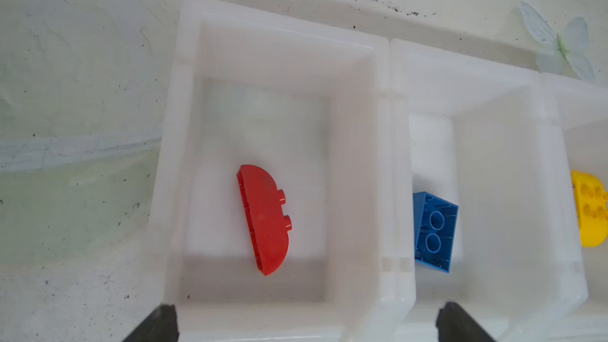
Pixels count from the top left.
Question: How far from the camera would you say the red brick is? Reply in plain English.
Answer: From the lens, the red brick is about 19.7 cm away.

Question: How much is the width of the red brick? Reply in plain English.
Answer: Width-wise, the red brick comes in at 2.2 cm.

